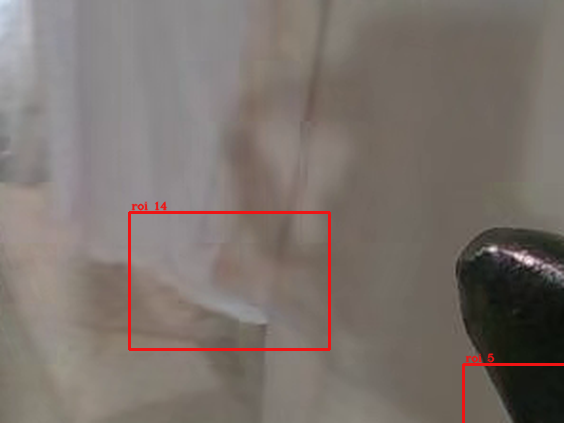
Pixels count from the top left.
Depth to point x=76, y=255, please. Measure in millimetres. Approximately 976 mm.
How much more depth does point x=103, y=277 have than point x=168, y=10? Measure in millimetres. Around 264 mm deeper.
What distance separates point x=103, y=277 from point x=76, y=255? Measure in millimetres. I get 53 mm.
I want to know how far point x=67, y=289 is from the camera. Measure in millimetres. That's 941 mm.
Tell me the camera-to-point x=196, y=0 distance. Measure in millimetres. Depth: 673 mm.
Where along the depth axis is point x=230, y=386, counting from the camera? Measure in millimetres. 887 mm, roughly.
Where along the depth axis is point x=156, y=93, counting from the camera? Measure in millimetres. 769 mm.
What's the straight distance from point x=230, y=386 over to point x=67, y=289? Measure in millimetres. About 240 mm.
